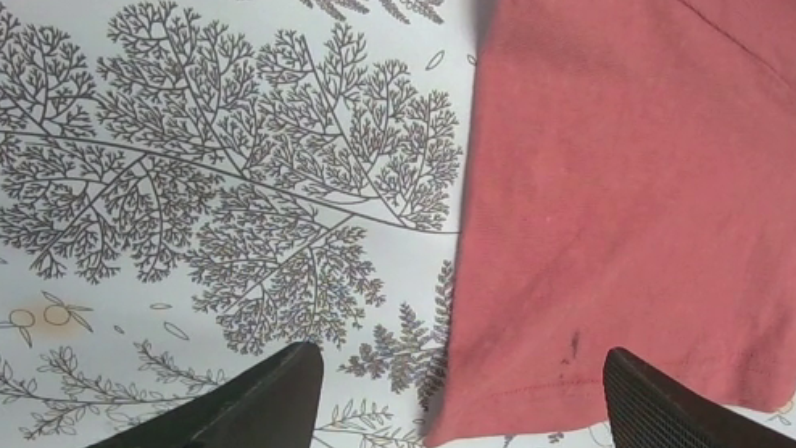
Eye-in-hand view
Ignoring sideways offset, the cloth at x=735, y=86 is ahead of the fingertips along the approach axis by 12.1 cm.
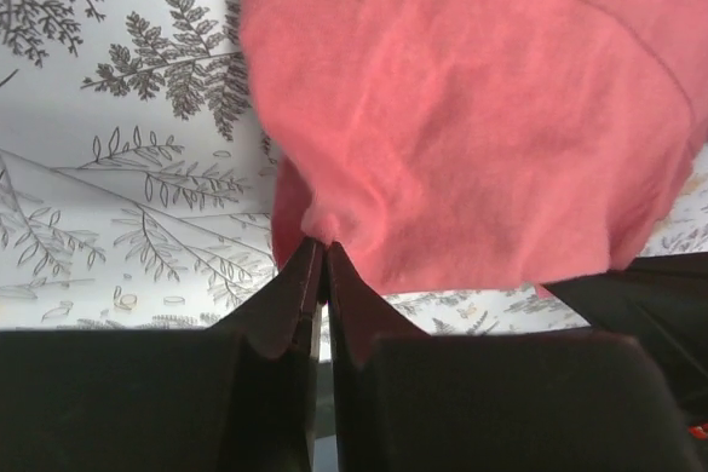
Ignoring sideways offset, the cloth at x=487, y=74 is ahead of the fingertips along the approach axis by 3.7 cm.
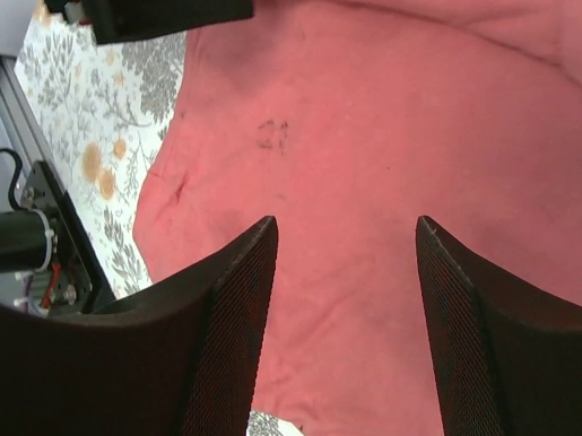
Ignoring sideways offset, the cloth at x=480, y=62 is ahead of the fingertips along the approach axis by 9.8 cm.
